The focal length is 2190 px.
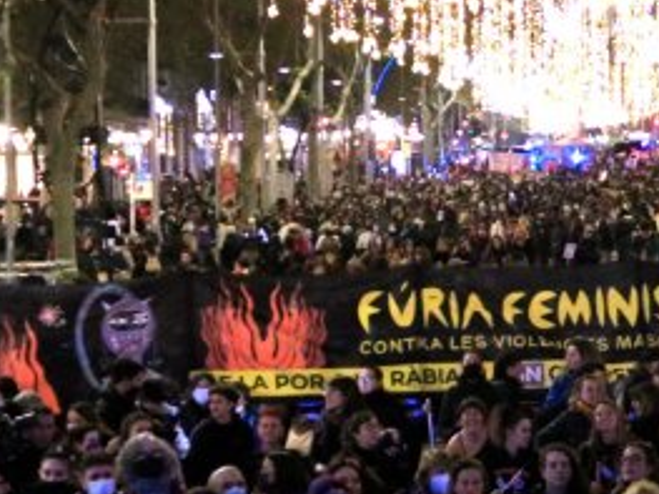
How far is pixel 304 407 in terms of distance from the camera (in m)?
16.3

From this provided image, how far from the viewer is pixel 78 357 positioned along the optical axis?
54.2 ft

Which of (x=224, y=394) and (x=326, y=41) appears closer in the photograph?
(x=224, y=394)

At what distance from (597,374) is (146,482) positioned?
141 inches

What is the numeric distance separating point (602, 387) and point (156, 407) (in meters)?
2.74

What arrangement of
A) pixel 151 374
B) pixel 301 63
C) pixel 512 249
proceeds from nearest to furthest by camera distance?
1. pixel 151 374
2. pixel 512 249
3. pixel 301 63

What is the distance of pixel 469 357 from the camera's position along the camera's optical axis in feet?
47.7

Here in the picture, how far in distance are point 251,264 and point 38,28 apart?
1954 centimetres

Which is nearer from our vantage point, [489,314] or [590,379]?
[590,379]

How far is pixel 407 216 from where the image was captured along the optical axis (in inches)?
1608

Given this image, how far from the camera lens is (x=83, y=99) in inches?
1496

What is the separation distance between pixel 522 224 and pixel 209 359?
15.2 m

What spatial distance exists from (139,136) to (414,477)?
2605 inches

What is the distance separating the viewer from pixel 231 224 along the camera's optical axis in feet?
136

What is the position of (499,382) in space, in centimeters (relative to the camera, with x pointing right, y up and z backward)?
(113, -90, -1452)

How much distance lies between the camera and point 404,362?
1673cm

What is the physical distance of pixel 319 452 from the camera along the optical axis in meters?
12.6

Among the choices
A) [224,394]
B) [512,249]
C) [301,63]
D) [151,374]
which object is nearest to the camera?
[224,394]

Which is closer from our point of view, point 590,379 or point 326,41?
point 590,379

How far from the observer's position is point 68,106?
39.4 meters

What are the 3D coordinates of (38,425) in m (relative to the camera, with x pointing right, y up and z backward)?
(-1.58, -0.97, -12.09)

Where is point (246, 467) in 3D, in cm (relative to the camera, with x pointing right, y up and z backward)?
(-46, -122, -1220)

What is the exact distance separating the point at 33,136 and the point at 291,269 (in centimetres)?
3076
